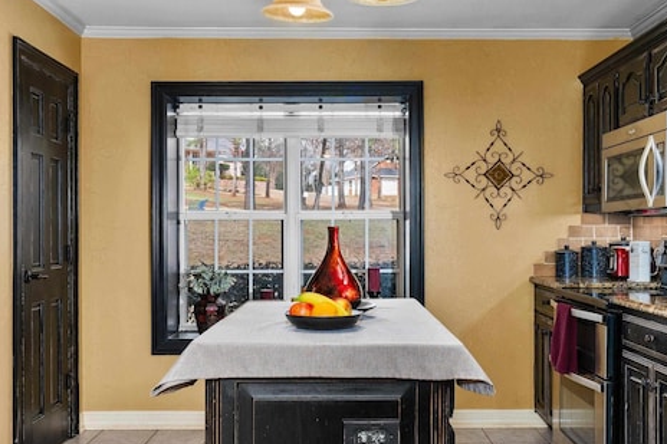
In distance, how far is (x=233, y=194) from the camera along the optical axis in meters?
4.97

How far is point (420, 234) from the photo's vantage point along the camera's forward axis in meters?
4.66

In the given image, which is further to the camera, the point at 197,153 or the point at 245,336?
the point at 197,153

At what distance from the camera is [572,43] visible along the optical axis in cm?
469

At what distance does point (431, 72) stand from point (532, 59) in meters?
0.65

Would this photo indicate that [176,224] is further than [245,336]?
Yes

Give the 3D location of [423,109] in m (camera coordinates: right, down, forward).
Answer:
(0.57, -0.71, 4.67)

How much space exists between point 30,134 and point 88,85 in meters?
0.88

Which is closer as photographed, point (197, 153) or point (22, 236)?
point (22, 236)

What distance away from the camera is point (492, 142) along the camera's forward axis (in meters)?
4.68

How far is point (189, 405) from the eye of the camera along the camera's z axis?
15.5 ft

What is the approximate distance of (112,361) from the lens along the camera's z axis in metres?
4.69

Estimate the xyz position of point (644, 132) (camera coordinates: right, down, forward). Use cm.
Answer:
(156, -45, 366)

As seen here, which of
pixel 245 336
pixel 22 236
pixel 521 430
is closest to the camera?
pixel 245 336

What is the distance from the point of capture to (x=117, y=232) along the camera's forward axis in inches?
184

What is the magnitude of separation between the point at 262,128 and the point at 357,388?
9.68ft

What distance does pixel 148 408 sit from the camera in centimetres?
471

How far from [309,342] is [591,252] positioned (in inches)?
112

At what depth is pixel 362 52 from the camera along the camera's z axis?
15.4ft

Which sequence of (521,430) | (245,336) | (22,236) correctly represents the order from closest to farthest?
(245,336), (22,236), (521,430)

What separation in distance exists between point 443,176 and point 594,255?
1038 millimetres

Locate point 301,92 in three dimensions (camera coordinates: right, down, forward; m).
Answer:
(-0.20, -0.82, 4.68)

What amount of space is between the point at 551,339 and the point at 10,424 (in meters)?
2.88
